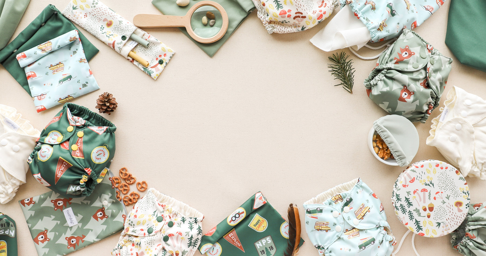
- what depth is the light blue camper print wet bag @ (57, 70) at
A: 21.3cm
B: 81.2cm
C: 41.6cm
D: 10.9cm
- B: 81.2cm
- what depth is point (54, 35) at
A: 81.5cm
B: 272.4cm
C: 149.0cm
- A: 81.5cm
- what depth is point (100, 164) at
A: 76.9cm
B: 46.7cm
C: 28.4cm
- A: 76.9cm
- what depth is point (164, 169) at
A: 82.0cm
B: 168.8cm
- A: 82.0cm
